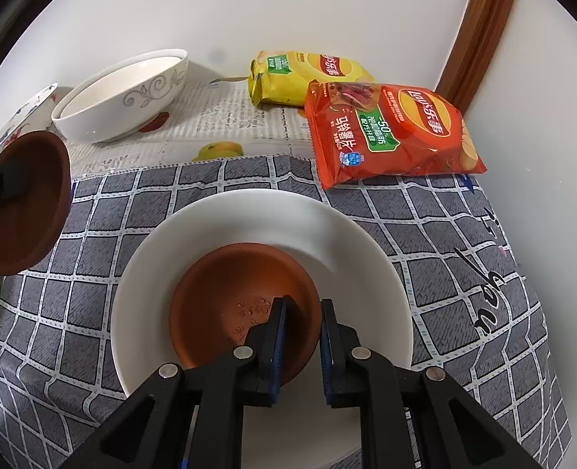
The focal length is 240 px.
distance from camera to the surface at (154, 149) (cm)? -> 20.5 cm
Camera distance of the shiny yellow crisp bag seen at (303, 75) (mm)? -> 241 mm
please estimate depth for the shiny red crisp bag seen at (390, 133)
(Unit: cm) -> 17.6 cm
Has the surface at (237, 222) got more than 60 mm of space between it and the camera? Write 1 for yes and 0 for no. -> 1
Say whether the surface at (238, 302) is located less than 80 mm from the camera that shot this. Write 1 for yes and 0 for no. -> 0
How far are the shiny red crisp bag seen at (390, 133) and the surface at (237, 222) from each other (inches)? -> 5.7 in
